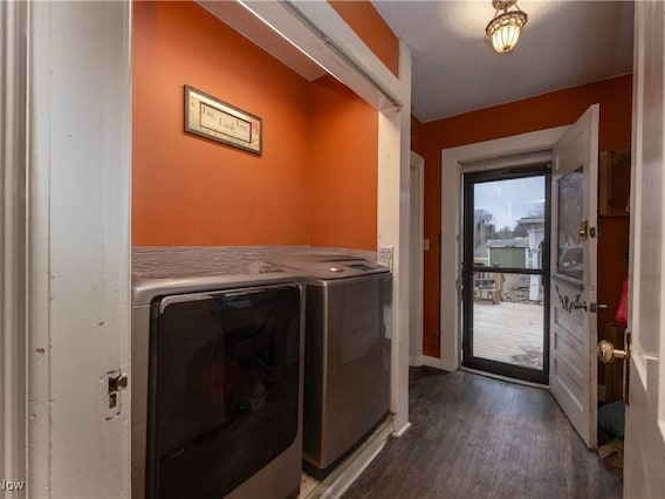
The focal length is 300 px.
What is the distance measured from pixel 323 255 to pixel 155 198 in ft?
3.18

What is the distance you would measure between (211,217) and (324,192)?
0.93 meters

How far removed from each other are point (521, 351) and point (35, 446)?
11.8 feet

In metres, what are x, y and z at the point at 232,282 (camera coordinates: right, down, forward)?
(-0.34, 0.11, 1.02)

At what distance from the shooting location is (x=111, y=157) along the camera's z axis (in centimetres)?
60

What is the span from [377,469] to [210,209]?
1747 mm

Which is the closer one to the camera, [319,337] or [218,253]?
[319,337]

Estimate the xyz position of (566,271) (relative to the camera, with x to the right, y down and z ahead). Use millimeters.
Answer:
(1750, 162, 2246)

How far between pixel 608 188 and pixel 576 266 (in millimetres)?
778

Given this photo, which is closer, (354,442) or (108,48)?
(108,48)

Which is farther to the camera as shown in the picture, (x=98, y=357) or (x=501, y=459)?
(x=501, y=459)

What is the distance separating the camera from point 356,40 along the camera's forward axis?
152 centimetres

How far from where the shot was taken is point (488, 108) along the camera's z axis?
283 centimetres

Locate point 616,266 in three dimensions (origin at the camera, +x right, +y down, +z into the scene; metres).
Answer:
(2.18, 0.13, 2.30)

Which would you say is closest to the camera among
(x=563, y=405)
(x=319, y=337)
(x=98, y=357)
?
(x=98, y=357)

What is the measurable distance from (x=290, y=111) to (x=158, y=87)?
1.00 m

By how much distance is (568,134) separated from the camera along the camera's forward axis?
85.0 inches

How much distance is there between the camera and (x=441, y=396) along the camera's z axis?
2502 millimetres

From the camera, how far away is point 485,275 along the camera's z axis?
314 cm

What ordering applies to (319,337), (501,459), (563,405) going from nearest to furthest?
(319,337)
(501,459)
(563,405)

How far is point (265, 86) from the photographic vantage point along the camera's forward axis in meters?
2.07

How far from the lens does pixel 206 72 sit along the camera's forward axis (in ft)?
5.60

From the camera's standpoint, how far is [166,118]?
5.01ft
